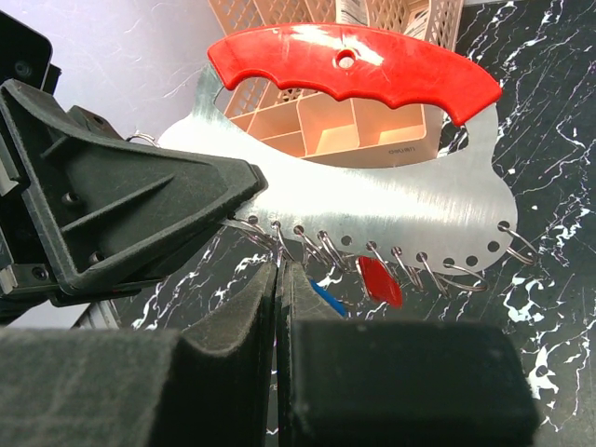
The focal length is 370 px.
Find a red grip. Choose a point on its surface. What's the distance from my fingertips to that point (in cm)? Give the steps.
Where the fingertips would meet: pixel (278, 268), depth ≈ 14.9 cm
Red grip: pixel (398, 70), depth ≈ 13.7 cm
Ahead = object depth − fingertip depth = 13.7 − 14.9 = -1.2 cm
Right of the fingertips ≈ 4.5 cm
Down from the fingertips ≈ -7.6 cm
Total distance = √(ahead² + right² + down²) = √((-1.2)² + 4.5² + (-7.6)²) = 8.9 cm
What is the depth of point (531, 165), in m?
0.36
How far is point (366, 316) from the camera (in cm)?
37.3
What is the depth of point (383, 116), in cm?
46.6
